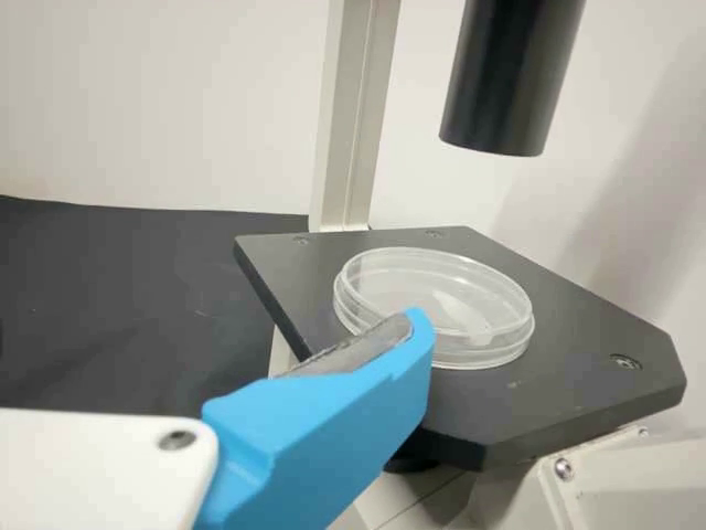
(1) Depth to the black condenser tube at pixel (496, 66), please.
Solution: 19.2cm, roughly.
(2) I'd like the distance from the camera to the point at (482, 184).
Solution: Its depth is about 52.5cm.
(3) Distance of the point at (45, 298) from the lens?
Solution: Estimated at 57.7cm.
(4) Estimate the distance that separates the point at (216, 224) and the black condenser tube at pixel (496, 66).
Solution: They're about 71.8cm apart.
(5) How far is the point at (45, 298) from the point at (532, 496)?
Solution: ~58.9cm
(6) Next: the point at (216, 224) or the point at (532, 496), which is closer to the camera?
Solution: The point at (532, 496) is nearer the lens.
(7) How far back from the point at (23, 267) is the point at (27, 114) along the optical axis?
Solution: 14.3cm, approximately.
